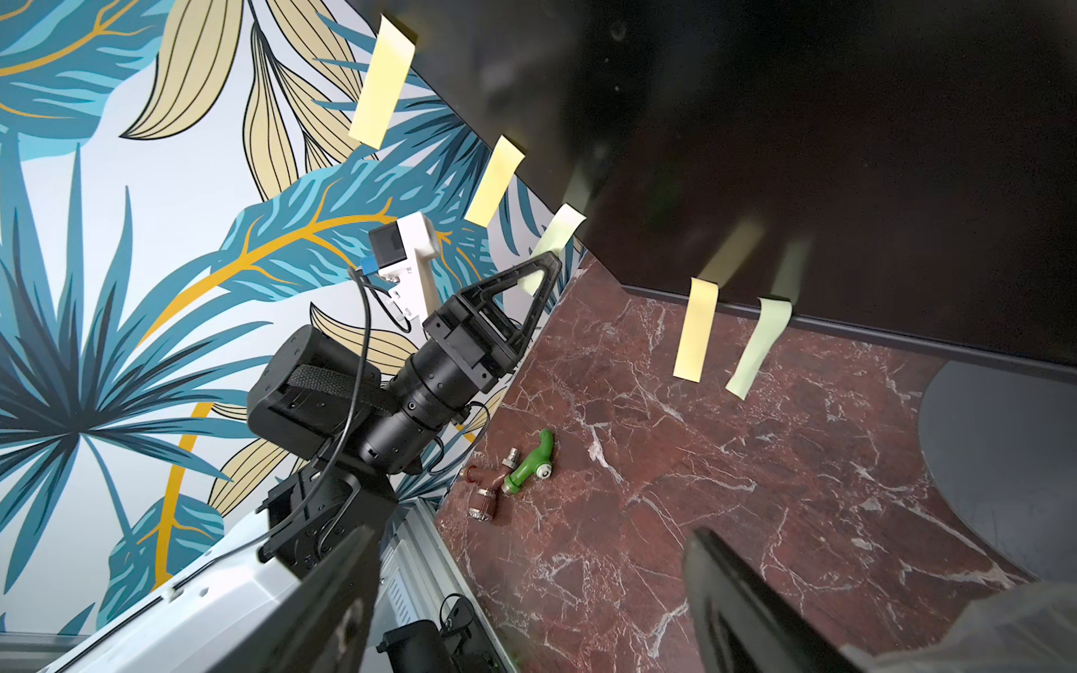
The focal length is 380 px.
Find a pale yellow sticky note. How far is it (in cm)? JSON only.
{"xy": [394, 50], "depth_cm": 20.7}
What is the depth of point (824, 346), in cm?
40.1
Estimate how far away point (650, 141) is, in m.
0.179
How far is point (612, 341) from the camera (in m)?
0.590
